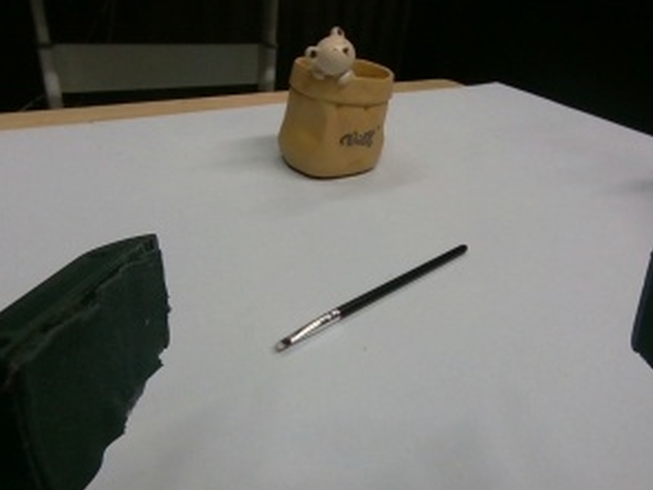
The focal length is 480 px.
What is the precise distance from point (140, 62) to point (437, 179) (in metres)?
1.50

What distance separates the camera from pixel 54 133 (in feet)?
1.24

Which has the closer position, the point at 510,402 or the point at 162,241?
the point at 510,402

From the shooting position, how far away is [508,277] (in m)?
0.28

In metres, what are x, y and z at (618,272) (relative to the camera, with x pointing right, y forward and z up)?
(0.194, 0.305, -0.018)

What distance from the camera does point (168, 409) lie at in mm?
182

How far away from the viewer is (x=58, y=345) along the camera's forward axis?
2.50 inches

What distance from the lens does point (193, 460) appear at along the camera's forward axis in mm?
166

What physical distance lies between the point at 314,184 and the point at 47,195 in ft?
0.57

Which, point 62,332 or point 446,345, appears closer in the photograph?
point 62,332

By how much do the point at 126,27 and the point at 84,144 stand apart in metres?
1.53

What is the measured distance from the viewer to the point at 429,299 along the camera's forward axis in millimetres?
257

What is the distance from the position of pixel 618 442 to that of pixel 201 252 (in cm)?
21.9

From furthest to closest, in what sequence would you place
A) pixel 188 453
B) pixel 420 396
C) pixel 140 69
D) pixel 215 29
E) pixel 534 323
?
pixel 215 29
pixel 140 69
pixel 534 323
pixel 420 396
pixel 188 453

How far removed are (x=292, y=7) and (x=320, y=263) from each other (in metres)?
2.02

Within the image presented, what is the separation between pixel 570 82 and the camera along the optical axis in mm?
856

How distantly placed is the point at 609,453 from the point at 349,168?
0.25 m

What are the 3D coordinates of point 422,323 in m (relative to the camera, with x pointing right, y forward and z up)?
(0.049, 0.240, -0.040)

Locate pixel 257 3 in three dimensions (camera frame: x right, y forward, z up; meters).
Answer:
(-0.268, 1.856, 0.942)

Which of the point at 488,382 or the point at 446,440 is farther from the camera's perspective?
the point at 488,382

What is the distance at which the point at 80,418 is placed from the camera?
6.8 centimetres

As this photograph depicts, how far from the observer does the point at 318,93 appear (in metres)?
0.34

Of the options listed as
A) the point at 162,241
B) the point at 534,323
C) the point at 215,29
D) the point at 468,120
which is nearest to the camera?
the point at 534,323
